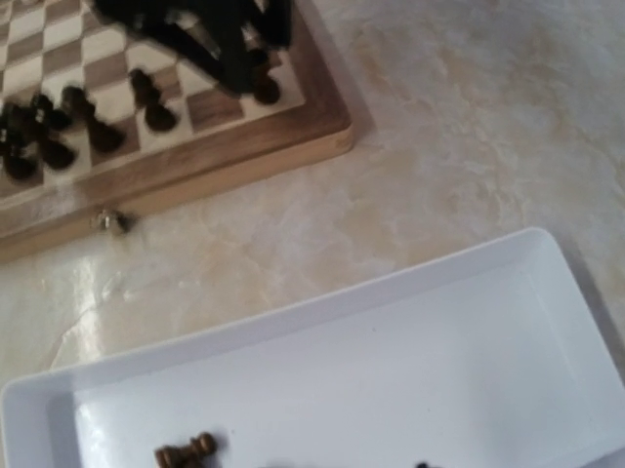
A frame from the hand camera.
I need to know: is the surface at (x=156, y=101) over 39 cm from the camera? Yes or no?
no
From the camera, how far is the surface at (x=471, y=442) in centimetres?
21.1 cm
Estimate how far from the lens the surface at (x=367, y=371) is. [centimetres]
22.9 cm
From this vantage point, how far off is the surface at (x=22, y=153) in centimetres?
27.3 cm
Could you figure out which of the surface at (x=447, y=268) and the surface at (x=396, y=117) is farther away?
the surface at (x=396, y=117)
